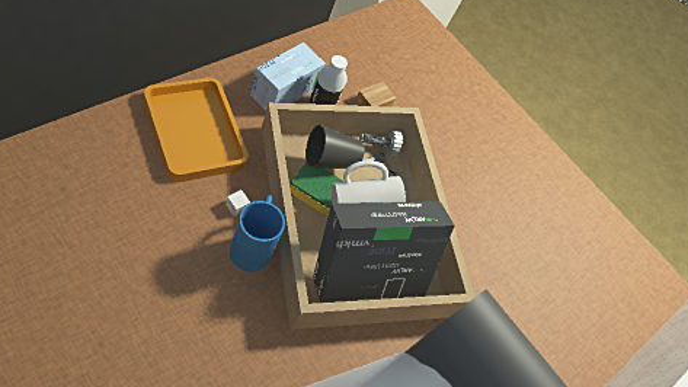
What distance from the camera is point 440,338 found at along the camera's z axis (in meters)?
0.551

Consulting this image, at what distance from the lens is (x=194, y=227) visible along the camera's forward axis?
1.039 m

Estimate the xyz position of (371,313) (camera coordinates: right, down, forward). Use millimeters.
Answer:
(43, 191, 998)

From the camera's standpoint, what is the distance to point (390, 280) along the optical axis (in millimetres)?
1019

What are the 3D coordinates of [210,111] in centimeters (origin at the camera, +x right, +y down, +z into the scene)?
(-25.3, -15.5, 116.8)

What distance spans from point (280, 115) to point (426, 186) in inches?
11.91

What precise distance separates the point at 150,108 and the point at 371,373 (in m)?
0.719

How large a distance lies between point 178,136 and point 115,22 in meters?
0.352

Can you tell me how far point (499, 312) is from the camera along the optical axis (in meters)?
0.571

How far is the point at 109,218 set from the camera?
100.3 centimetres

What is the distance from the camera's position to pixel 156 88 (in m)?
1.132

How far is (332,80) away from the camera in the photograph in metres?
1.160

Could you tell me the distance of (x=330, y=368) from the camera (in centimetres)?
98.4

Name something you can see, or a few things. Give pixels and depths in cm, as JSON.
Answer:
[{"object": "bottle", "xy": [329, 83], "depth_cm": 116.3}, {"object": "mug", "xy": [259, 226], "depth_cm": 103.2}, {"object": "tray", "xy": [195, 130], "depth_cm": 113.6}, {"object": "block", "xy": [376, 96], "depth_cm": 126.9}]
